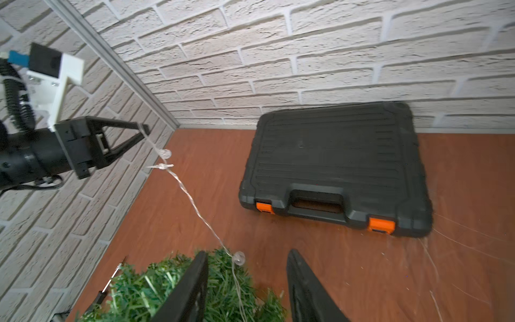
> What's the horizontal offset of the black tool case seen at x=334, y=156 from the tool tip in this view? Measure in metres. Return JSON. Use signs: + is right.
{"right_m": 0.186}
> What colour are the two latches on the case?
Orange
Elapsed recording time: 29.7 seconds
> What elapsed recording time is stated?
The stated elapsed recording time is 29.7 seconds.
> How far does the arm still need to advance before the fingertips are even with the black tool case seen at x=334, y=156? Measure in metres. Return JSON.
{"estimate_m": 0.295}
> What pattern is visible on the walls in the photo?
The walls have a white brick pattern.
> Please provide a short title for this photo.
Robot Grippers Near a Closed Case
